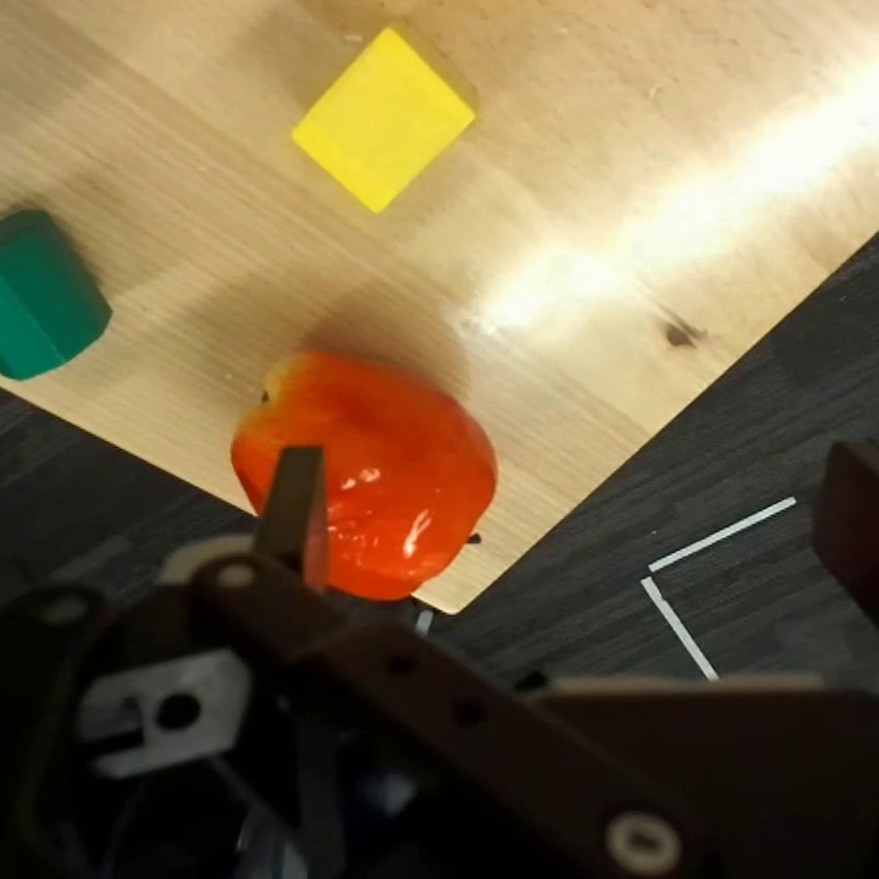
From the camera's view, which of right or left makes the statement 'the yellow block at (387,117) lies to the ___ of the grey-faced green block at (14,282)' true?
Right.
Which way in the image would the grey-faced green block at (14,282) need to slide to cover the yellow block at (387,117), right or left?
Right.
